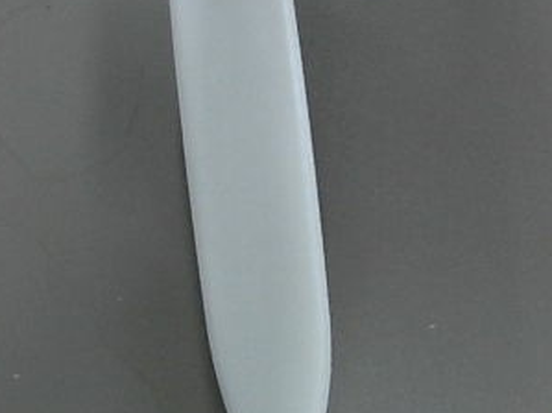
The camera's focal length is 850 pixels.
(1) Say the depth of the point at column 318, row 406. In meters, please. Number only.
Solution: 0.293
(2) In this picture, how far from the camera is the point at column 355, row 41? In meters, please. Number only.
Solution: 0.309
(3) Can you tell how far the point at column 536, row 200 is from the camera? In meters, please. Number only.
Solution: 0.309
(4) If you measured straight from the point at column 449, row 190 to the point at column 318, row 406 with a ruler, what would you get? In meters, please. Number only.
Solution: 0.090
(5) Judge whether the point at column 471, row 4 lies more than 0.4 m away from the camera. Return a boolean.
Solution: False
